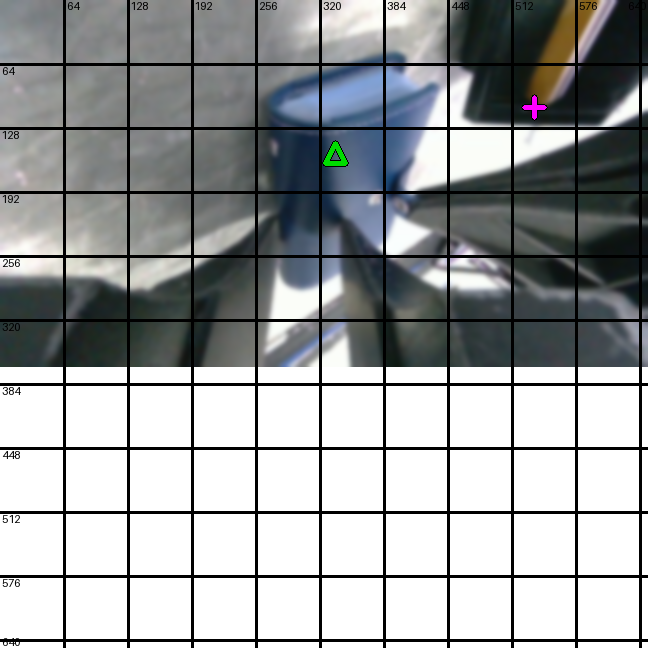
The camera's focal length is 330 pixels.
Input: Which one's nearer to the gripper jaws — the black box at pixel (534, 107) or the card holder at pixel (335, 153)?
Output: card holder
